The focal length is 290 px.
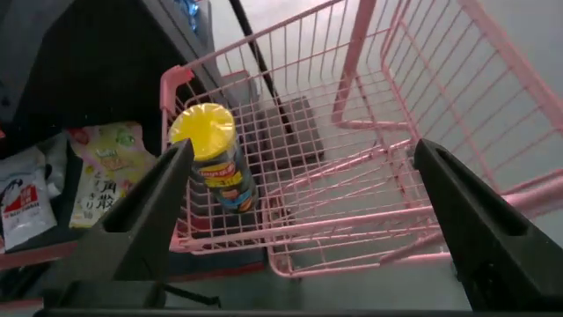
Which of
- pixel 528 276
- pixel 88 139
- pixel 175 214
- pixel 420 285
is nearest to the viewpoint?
pixel 528 276

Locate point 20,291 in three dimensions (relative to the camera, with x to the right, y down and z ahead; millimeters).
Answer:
(-966, 493, 1084)

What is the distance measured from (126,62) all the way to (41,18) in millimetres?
277

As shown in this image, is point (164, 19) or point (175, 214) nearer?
point (175, 214)

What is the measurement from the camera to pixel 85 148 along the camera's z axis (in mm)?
547

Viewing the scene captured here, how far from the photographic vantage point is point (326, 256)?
1.000 meters

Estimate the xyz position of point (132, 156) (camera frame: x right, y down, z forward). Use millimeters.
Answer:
(-271, -6, 530)

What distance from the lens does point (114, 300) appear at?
0.196ft

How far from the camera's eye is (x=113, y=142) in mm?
521

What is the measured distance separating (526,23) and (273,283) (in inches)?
63.89

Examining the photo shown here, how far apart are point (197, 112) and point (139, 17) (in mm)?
298

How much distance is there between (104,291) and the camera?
61mm

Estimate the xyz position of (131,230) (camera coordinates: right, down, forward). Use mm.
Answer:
(-40, 19, 77)

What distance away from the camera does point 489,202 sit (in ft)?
0.286

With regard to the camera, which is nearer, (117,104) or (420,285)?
(117,104)

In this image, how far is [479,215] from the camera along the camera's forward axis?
0.081 metres

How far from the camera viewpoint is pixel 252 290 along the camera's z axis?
1025 millimetres

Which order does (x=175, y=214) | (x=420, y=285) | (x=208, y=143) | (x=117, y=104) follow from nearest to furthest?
(x=175, y=214)
(x=208, y=143)
(x=117, y=104)
(x=420, y=285)

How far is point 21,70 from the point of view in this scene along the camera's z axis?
0.268 meters

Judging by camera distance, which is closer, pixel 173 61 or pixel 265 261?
pixel 173 61

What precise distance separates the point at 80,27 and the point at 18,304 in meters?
1.159

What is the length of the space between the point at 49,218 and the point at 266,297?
68.5 cm
